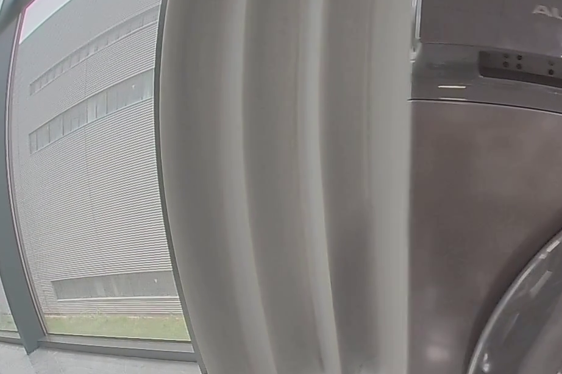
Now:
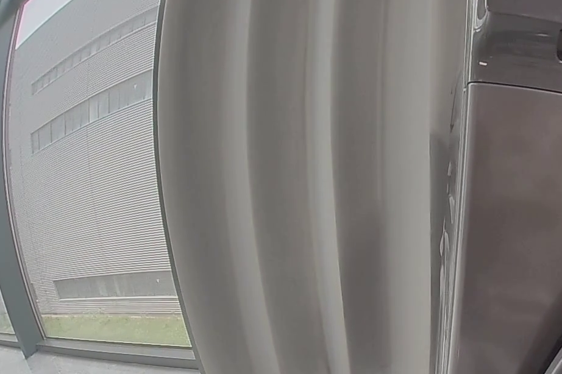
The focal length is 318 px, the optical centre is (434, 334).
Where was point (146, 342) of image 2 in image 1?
[146, 336]
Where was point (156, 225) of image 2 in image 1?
[156, 223]
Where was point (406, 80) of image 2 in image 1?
[389, 85]
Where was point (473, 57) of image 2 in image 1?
[411, 78]
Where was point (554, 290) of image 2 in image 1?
[491, 270]
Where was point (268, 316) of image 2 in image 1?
[262, 308]
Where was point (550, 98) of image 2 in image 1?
[478, 109]
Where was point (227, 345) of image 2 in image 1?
[223, 336]
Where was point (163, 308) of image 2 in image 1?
[161, 308]
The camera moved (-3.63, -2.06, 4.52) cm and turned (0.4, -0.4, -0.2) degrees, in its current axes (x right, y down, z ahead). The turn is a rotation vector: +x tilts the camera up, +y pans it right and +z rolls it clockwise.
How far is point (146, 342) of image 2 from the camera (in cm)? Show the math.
In image 1: (146, 336)
Lens distortion: too large to triangulate
Estimated depth ~ 110.5 cm
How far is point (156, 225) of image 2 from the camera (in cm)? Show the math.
In image 1: (156, 223)
Lens distortion: too large to triangulate
Estimated depth ~ 81.2 cm
